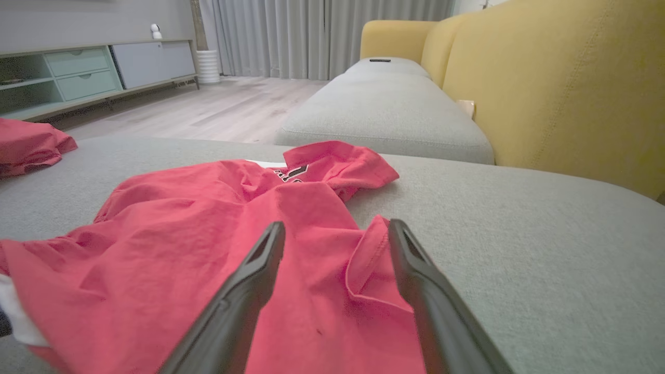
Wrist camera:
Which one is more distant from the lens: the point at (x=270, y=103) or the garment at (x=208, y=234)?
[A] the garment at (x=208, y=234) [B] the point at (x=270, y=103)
[B] the point at (x=270, y=103)
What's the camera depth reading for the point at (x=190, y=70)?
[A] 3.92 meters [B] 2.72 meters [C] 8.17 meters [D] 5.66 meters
[B] 2.72 meters
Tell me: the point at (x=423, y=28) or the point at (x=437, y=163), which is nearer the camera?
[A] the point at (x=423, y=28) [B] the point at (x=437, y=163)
[B] the point at (x=437, y=163)
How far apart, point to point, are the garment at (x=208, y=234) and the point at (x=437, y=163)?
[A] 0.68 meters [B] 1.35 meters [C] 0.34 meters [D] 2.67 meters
[C] 0.34 meters
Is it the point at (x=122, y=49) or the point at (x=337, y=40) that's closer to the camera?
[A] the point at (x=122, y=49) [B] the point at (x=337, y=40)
[A] the point at (x=122, y=49)
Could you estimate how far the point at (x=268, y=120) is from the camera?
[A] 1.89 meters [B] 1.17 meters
[A] 1.89 meters
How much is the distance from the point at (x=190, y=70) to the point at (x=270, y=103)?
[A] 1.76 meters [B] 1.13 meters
[B] 1.13 meters
